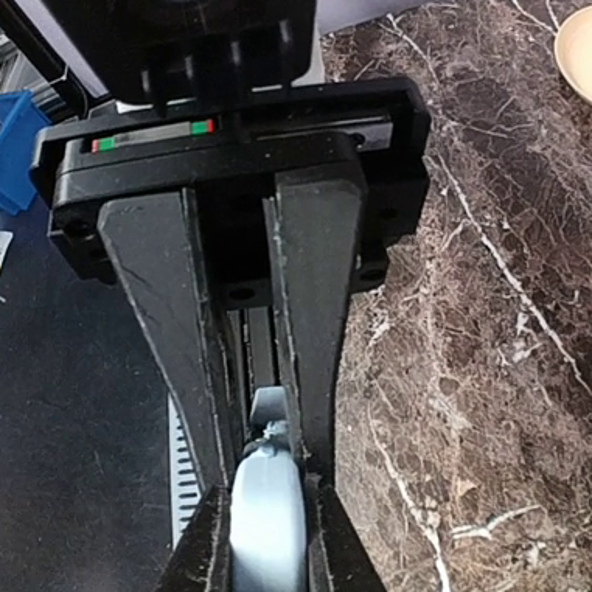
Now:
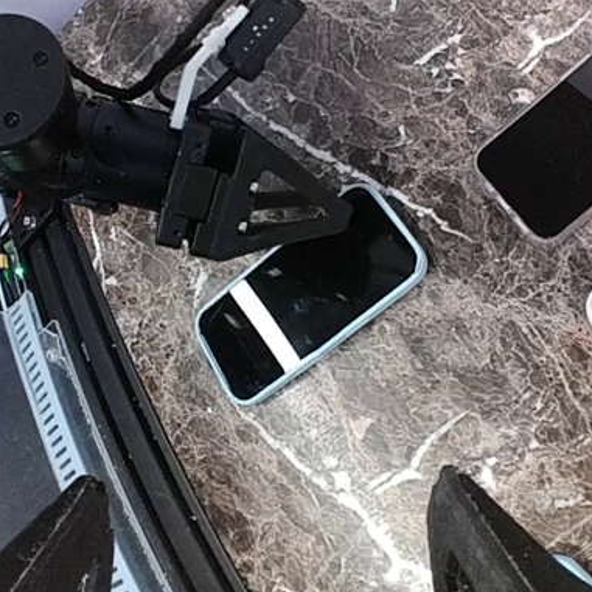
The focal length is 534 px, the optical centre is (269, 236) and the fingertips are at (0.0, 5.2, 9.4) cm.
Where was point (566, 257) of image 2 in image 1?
out of view
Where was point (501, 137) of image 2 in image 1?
out of view
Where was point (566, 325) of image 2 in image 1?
out of view
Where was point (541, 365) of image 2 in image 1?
out of view
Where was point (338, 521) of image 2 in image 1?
[417, 547]
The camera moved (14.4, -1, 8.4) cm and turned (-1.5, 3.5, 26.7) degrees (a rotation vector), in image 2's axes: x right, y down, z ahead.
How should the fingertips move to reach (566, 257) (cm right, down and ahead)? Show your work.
In image 1: out of view, so can't triangulate
Depth by eye ≈ 26.2 cm
Right of the camera ≈ 16.3 cm
Down from the camera ≈ 1.1 cm
Offset = (right, down, depth) - fingertips = (16.3, 1.1, 26.2) - (0.0, 5.2, 9.4) = (16.3, -4.1, 16.8) cm
Would the fingertips close on that exact spot? no
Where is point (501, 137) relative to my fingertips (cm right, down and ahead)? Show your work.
In image 1: out of view, so can't triangulate
Depth by eye ≈ 28.9 cm
Right of the camera ≈ 13.5 cm
Down from the camera ≈ -5.8 cm
Offset = (right, down, depth) - fingertips = (13.5, -5.8, 28.9) - (0.0, 5.2, 9.4) = (13.5, -11.0, 19.5) cm
Would the fingertips close on that exact spot? no
